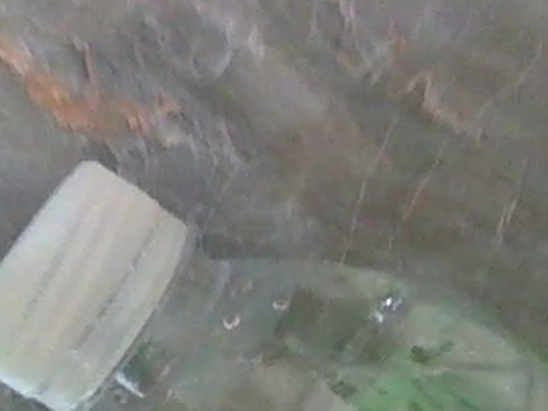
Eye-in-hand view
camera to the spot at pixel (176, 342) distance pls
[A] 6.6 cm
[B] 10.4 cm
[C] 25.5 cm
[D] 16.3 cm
B
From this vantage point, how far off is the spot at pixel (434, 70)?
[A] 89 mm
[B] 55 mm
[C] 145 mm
C
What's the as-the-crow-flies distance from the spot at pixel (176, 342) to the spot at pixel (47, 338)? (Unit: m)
0.016 m
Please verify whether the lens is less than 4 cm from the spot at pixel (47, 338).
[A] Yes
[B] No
B
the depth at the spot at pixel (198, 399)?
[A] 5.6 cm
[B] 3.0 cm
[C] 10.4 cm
C
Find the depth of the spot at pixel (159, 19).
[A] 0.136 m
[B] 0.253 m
A
